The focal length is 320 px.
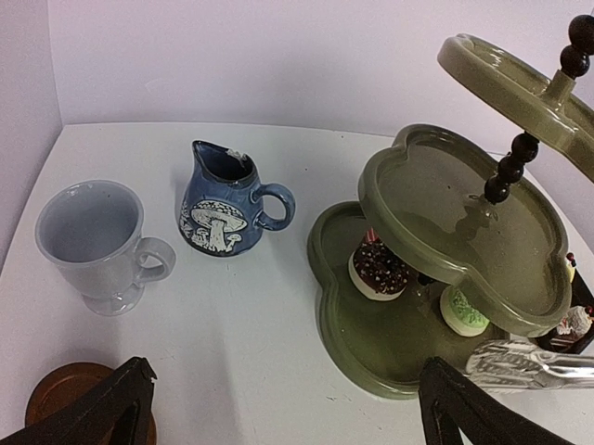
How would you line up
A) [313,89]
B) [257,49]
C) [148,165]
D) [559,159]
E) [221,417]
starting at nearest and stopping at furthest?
[221,417] → [148,165] → [257,49] → [313,89] → [559,159]

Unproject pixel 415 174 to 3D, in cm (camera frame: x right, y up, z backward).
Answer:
(11.6, 3.9, -27.0)

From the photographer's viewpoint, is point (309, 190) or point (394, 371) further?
point (309, 190)

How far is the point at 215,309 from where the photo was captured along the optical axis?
10.96 inches

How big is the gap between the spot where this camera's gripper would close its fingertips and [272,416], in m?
0.167

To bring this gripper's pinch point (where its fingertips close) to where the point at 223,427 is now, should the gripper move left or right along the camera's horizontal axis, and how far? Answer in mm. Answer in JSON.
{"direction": "left", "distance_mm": 50}

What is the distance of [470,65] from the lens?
14.4 centimetres

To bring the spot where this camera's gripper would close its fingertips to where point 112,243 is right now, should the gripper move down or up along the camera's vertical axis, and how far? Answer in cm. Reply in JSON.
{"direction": "up", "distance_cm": 3.0}

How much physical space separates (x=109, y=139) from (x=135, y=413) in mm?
437

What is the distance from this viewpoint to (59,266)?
0.172 meters

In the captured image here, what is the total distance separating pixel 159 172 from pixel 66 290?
196mm

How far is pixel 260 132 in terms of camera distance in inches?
19.78

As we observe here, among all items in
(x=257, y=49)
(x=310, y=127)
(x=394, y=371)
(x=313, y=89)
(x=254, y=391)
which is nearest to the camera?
(x=254, y=391)

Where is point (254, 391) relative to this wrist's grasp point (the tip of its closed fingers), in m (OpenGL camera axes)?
(-0.027, -0.091, -0.139)

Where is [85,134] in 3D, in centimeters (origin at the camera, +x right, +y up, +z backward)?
(-31.3, 12.8, -40.9)

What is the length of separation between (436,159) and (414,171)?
0.045 meters

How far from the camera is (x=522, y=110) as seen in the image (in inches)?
5.01

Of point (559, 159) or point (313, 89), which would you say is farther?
point (559, 159)

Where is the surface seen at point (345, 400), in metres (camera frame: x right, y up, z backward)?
(0.050, -0.160, -0.241)

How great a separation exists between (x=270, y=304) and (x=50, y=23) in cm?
49.2

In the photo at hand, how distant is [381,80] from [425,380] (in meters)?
0.544

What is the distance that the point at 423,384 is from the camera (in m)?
0.090

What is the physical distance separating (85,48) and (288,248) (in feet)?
1.365

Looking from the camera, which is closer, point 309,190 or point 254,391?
point 254,391

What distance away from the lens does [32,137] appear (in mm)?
320

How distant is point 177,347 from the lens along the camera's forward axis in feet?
0.799

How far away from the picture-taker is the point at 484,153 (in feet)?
1.001
